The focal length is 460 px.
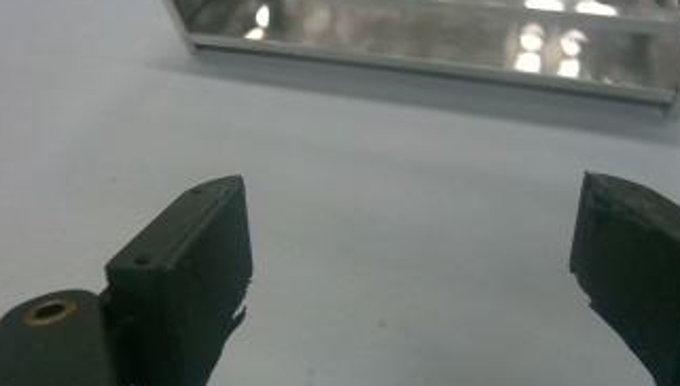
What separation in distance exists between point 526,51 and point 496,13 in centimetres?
2.9

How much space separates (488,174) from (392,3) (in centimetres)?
8.1

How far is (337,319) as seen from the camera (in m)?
0.154

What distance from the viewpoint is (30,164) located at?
224 millimetres

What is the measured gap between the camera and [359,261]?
167 millimetres

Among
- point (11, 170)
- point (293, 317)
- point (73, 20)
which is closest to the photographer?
point (293, 317)

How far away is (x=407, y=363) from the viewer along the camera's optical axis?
142mm

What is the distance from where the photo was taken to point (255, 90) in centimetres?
23.3

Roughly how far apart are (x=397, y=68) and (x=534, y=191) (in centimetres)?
9.2

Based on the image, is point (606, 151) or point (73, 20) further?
point (73, 20)

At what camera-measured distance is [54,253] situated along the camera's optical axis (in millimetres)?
190

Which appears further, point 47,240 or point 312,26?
point 312,26

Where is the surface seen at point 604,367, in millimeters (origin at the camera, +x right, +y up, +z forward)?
(80, -53, 131)

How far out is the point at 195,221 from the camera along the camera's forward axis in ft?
0.273

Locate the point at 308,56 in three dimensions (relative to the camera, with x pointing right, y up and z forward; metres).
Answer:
(-0.015, 0.069, 0.238)

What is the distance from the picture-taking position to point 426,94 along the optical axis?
0.214m

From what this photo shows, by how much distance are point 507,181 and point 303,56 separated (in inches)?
4.83

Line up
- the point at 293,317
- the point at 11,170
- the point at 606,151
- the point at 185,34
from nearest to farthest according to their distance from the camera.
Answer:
the point at 293,317, the point at 606,151, the point at 11,170, the point at 185,34

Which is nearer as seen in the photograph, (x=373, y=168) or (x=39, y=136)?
(x=373, y=168)

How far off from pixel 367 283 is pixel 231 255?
0.253ft

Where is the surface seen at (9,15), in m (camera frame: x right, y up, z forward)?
(-0.207, 0.111, 0.310)

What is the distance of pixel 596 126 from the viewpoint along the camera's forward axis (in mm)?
188
